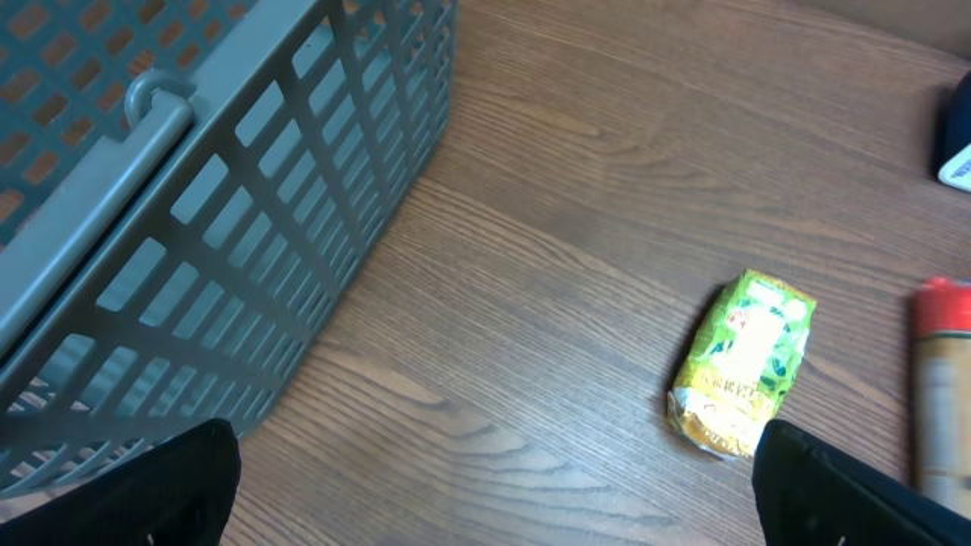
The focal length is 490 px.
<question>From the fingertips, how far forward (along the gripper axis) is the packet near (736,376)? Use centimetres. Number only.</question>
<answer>20.9</answer>
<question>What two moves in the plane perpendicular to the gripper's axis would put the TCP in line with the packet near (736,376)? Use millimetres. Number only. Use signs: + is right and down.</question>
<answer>[175, 145]</answer>
